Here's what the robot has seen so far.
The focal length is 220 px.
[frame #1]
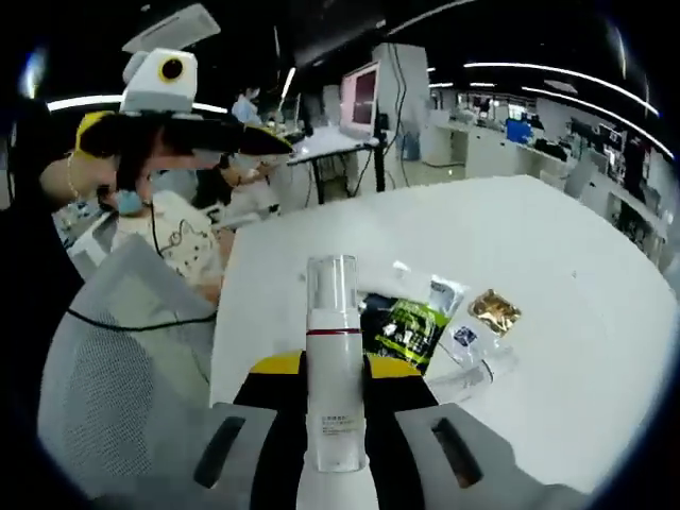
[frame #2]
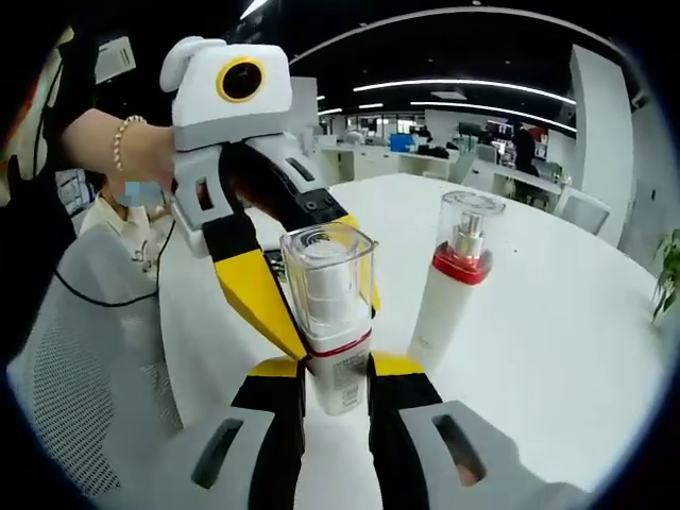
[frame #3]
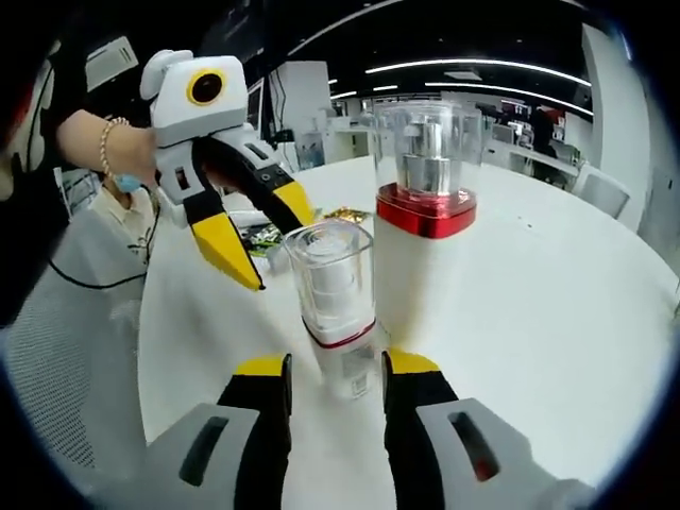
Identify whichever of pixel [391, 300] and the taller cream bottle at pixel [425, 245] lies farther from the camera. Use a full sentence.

When pixel [391, 300] and the taller cream bottle at pixel [425, 245] are compared by camera distance, the farther is pixel [391, 300].

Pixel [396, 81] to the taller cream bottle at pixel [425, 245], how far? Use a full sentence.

From pixel [396, 81] to the taller cream bottle at pixel [425, 245] it is 629.7 centimeters.

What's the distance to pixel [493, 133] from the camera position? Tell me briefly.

Looking through the camera, pixel [493, 133] is about 270.4 centimeters away.

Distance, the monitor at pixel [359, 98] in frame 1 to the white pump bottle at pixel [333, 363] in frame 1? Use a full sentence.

In the real scene, the monitor at pixel [359, 98] in frame 1 and the white pump bottle at pixel [333, 363] in frame 1 are separated by 73.9 centimeters, point to point.

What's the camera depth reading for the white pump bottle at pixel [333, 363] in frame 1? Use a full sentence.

Along the camera's viewing axis, the white pump bottle at pixel [333, 363] in frame 1 is 9.6 centimeters out.

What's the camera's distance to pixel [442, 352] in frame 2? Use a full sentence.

Pixel [442, 352] in frame 2 lies at roughly 15.4 centimeters from the camera.

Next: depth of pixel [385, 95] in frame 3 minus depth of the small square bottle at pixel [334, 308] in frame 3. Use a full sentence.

Pixel [385, 95] in frame 3 sits deeper in the scene than the small square bottle at pixel [334, 308] in frame 3, by 454.3 centimeters.

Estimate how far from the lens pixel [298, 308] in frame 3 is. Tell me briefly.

The depth of pixel [298, 308] in frame 3 is 21.9 centimeters.

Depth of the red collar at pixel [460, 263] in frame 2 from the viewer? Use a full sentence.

Looking through the camera, the red collar at pixel [460, 263] in frame 2 is about 12.3 centimeters away.

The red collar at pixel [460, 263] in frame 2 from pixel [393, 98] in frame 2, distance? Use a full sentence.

The vector from the red collar at pixel [460, 263] in frame 2 to pixel [393, 98] in frame 2 has a length of 651.2 centimeters.

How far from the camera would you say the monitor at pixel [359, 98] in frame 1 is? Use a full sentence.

The monitor at pixel [359, 98] in frame 1 is at a depth of 58.5 centimeters.

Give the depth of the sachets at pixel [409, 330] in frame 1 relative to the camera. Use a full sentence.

The sachets at pixel [409, 330] in frame 1 is at a depth of 24.1 centimeters.

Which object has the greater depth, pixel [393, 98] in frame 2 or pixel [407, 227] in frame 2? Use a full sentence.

Of pixel [393, 98] in frame 2 and pixel [407, 227] in frame 2, the one farther from the camera is pixel [393, 98] in frame 2.

